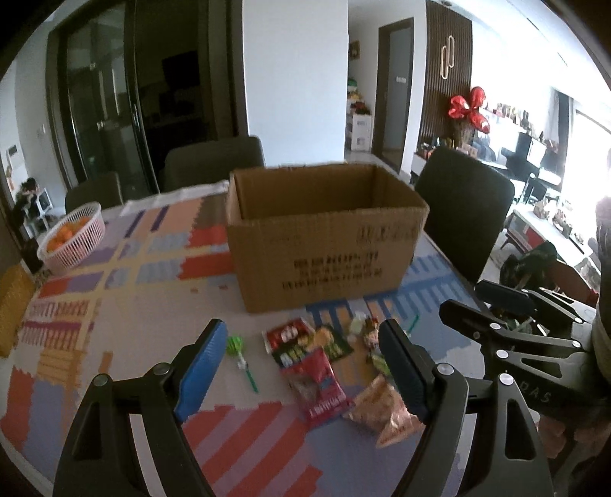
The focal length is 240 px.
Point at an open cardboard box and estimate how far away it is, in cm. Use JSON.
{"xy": [325, 233], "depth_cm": 23.9}
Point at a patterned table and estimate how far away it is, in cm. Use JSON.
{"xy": [115, 275], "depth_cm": 36.8}
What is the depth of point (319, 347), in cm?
25.0
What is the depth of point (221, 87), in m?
1.110
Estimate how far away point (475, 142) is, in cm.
204.8
